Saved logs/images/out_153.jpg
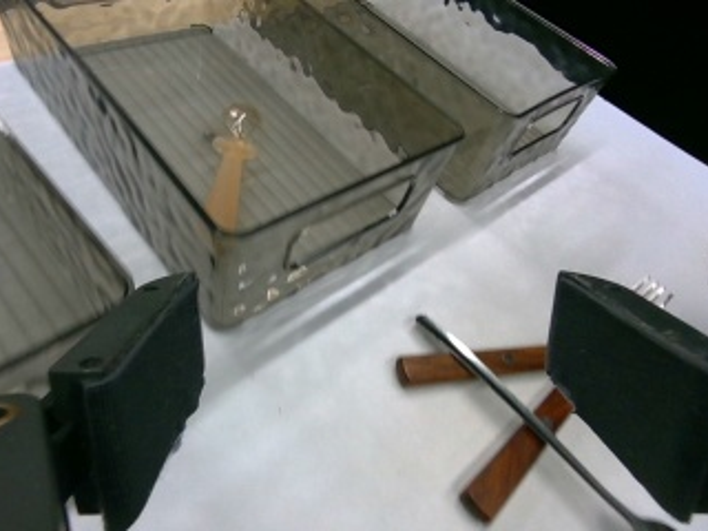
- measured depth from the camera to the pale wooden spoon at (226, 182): 275 mm
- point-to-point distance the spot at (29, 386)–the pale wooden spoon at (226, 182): 162 mm
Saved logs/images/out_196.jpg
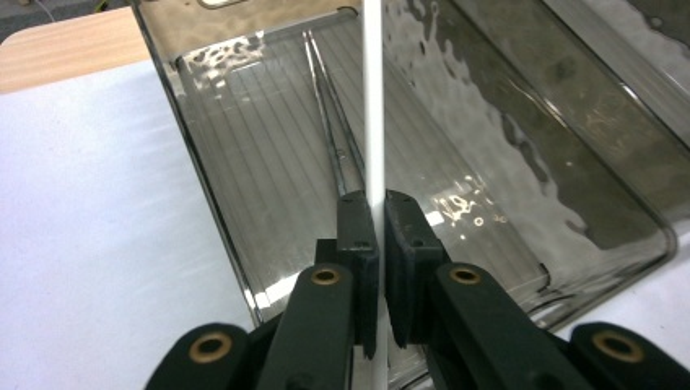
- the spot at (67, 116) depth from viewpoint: 231 mm
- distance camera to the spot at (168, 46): 249 mm
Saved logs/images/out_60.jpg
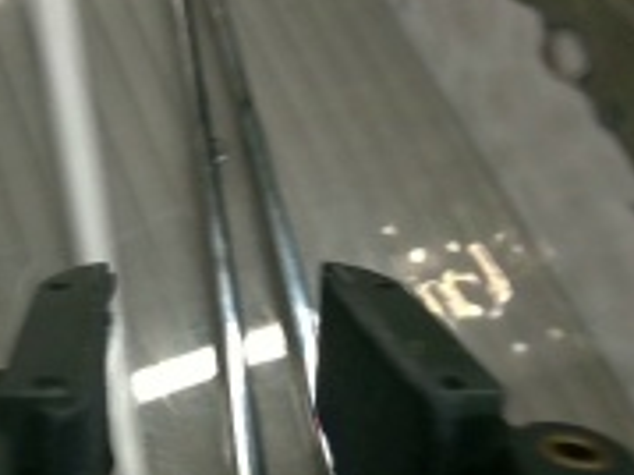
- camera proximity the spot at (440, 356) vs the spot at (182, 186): the spot at (440, 356)
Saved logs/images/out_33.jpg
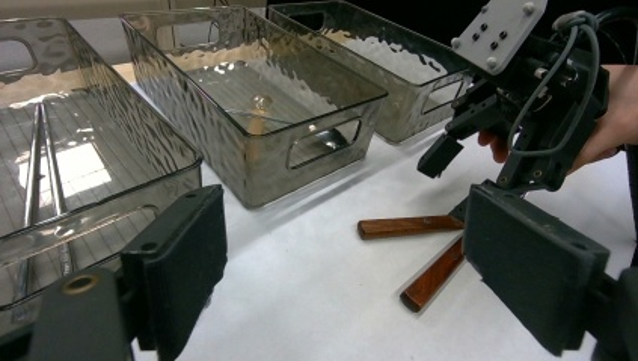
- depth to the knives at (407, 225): 276 mm
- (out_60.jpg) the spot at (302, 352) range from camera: 190 mm
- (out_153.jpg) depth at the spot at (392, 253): 299 mm
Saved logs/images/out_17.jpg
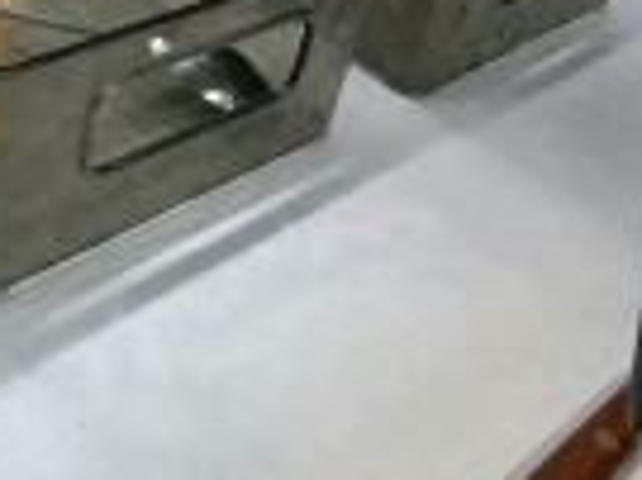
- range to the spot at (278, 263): 310 mm
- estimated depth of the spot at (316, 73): 326 mm
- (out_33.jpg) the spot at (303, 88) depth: 398 mm
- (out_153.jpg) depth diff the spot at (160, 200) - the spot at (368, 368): -34 mm
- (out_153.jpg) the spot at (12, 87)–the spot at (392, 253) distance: 267 mm
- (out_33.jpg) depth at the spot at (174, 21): 388 mm
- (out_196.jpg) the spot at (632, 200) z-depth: 141 mm
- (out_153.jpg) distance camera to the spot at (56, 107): 278 mm
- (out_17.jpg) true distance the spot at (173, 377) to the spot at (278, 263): 57 mm
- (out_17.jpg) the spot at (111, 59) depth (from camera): 243 mm
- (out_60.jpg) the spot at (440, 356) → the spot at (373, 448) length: 13 mm
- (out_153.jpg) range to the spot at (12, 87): 300 mm
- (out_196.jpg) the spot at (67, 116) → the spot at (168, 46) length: 81 mm
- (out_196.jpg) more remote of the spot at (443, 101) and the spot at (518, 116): the spot at (443, 101)
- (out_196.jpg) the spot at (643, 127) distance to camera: 163 mm
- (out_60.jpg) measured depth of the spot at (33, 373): 75 mm
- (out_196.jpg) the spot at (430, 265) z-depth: 76 mm
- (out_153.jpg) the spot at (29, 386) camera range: 139 mm
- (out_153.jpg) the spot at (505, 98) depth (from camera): 436 mm
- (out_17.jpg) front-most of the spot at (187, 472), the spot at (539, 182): the spot at (187, 472)
